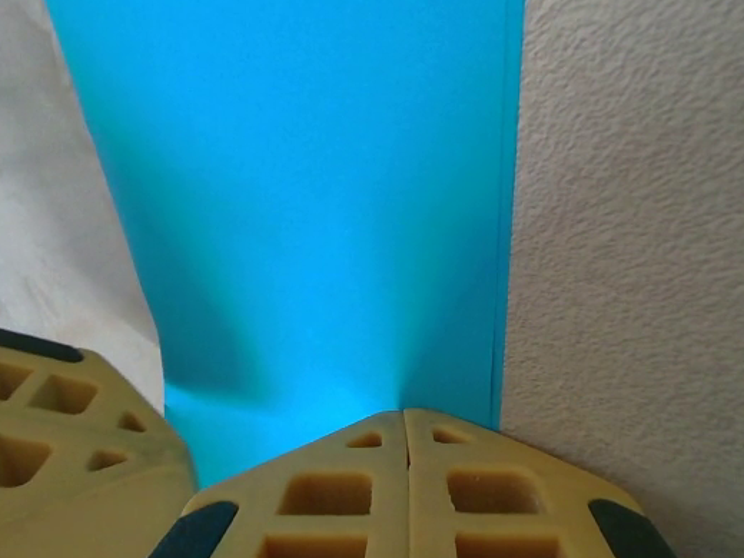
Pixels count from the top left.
### How far is the teal paper located at x=294, y=63 from where the fingertips are?
Options: 33 mm | 9 mm | 62 mm | 17 mm
62 mm

